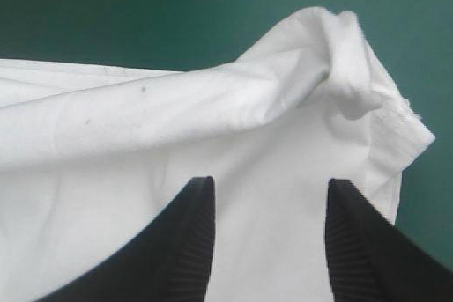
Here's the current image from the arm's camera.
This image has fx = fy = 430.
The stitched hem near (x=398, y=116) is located 11.2cm from the end effector's fingertips.
